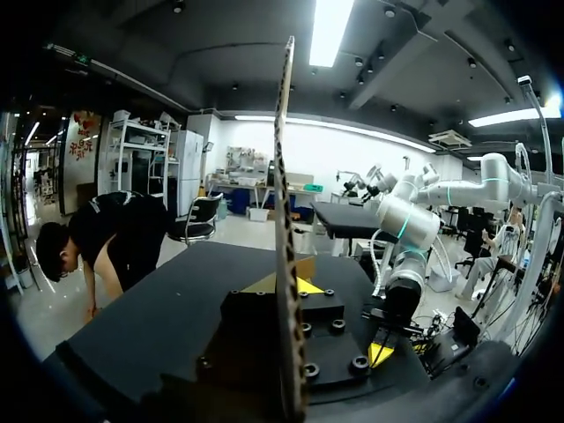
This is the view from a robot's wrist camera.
how much behind the spot at column 196, row 341 is the spot at column 278, row 53
No need to be exact.
227 cm
Which is closer to where the photo was taken from, the spot at column 307, row 79 or the spot at column 349, row 173?
the spot at column 307, row 79
Camera distance of the spot at column 337, row 171? No need to be exact.
455 cm
Which of these is closer to the viewer: the spot at column 295, row 73 or the spot at column 393, row 69?
the spot at column 393, row 69
Quick check: how far is the spot at column 278, row 53 from the spot at column 337, row 171? No need to be exact.
313 cm
Checking: how far is the spot at column 295, row 73 from the spot at column 307, row 79? No need to be exact.
34 cm
